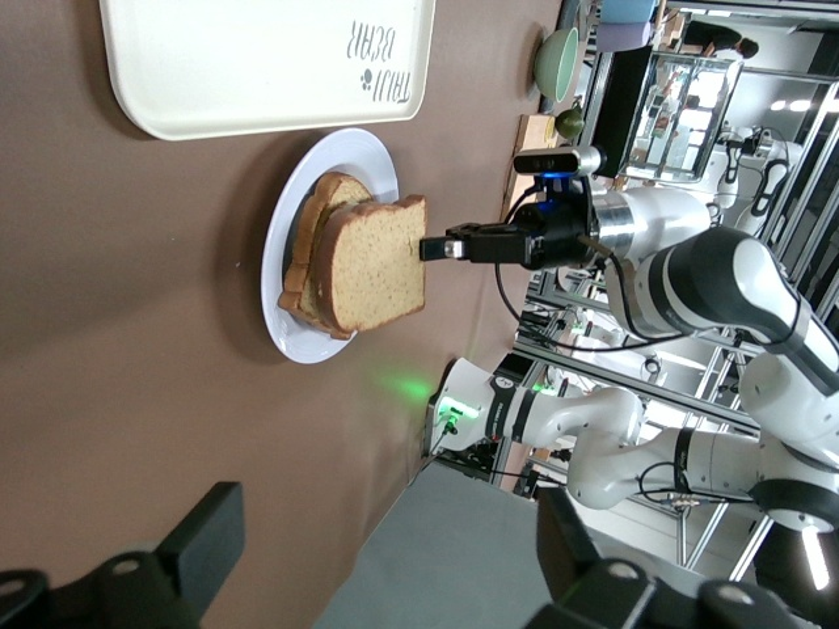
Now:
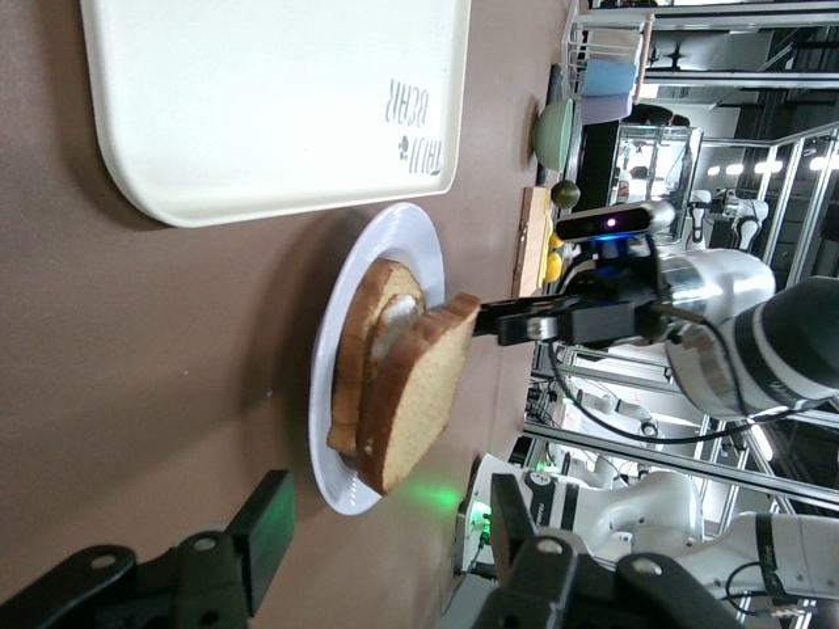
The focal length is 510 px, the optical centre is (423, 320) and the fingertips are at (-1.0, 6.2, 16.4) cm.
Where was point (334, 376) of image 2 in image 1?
[285, 255]
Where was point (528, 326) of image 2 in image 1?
[445, 247]
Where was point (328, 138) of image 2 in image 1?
[289, 73]
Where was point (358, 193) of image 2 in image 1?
[317, 118]
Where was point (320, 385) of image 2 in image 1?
[272, 258]
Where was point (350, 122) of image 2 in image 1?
[310, 60]
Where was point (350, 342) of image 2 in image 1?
[302, 234]
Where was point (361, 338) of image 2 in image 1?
[310, 231]
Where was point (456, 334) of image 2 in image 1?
[396, 218]
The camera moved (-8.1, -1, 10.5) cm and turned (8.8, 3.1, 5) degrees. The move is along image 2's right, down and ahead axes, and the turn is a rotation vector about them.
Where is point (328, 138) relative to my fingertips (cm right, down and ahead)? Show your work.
Same point in image 1: (289, 73)
Lens distortion: small
Without the rotation = (289, 73) rotated by (-8.8, -3.1, -5) degrees = (251, 173)
Parallax in x = 251 - 328 = -77 px
Pixels from centre = 251 - 423 = -172 px
Depth = (focal length * move right - pixels from centre * move ahead) / parallax = (510 * (-8.1) - (-172) * 10.5) / (-77) = (-4131 - (-1806)) / (-77) = -2325 / (-77) = 30.2 cm
Right of the camera = (x - centre x) * depth / focal length = (328 - 423) * 30.2 / 510 = -5.6 cm
Down from the camera = (y - centre y) * depth / focal length = (138 - 320) * 30.2 / 510 = -10.8 cm
From the fingertips = (right, down, depth) - fingertips = (-5.6, -10.8, 30.2) - (-1.0, 6.2, 16.4) = (-4.6, -17.0, 13.8) cm
Would closing now pinch that exact spot? no
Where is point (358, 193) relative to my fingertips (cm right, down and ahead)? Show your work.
Same point in image 1: (317, 118)
Lens distortion: small
Without the rotation = (317, 118) rotated by (-8.8, -3.1, -5) degrees = (280, 213)
Parallax in x = 280 - 358 = -78 px
Pixels from centre = 280 - 423 = -143 px
Depth = (focal length * move right - pixels from centre * move ahead) / parallax = (510 * (-8.1) - (-143) * 10.5) / (-78) = (-4131 - (-1501.5)) / (-78) = -2629.5 / (-78) = 33.7 cm
Right of the camera = (x - centre x) * depth / focal length = (358 - 423) * 33.7 / 510 = -4.3 cm
Down from the camera = (y - centre y) * depth / focal length = (193 - 320) * 33.7 / 510 = -8.4 cm
From the fingertips = (right, down, depth) - fingertips = (-4.3, -8.4, 33.7) - (-1.0, 6.2, 16.4) = (-3.3, -14.6, 17.3) cm
Would closing now pinch that exact spot? no
